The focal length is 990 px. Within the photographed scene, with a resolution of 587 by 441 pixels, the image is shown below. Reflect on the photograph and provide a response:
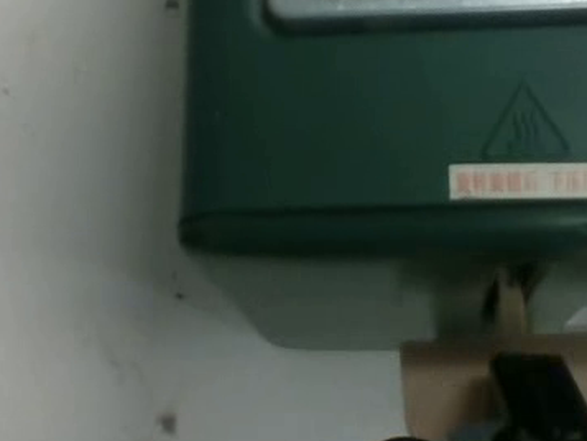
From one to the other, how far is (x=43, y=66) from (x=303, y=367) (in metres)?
0.145

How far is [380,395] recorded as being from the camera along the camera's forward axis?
0.326 metres

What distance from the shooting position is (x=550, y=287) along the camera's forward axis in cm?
20.1

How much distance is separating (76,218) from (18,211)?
20 mm

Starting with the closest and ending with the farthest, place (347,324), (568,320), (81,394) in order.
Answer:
1. (568,320)
2. (347,324)
3. (81,394)

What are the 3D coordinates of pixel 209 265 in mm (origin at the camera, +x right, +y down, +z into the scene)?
(-16, 9, 189)

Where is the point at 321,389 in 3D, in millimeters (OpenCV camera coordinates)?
(9, 56, 329)

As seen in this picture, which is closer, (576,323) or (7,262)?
(576,323)

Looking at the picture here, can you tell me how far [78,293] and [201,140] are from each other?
0.583 ft

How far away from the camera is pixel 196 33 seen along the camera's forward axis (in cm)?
18.8

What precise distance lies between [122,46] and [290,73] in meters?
0.199

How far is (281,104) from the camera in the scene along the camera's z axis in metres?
0.179

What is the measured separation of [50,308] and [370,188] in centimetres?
19.9

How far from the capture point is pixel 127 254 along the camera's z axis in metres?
0.347

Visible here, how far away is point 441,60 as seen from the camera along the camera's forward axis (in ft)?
0.579

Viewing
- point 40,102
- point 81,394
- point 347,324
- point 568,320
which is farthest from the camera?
point 40,102

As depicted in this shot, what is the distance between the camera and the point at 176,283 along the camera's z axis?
1.125 feet

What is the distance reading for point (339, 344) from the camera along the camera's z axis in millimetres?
306

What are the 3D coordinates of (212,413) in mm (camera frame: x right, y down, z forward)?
(-26, 64, 331)

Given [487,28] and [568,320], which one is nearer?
[487,28]

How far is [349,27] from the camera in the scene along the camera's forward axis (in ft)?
0.593

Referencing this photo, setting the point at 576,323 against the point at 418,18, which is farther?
the point at 576,323

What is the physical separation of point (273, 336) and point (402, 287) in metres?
0.089
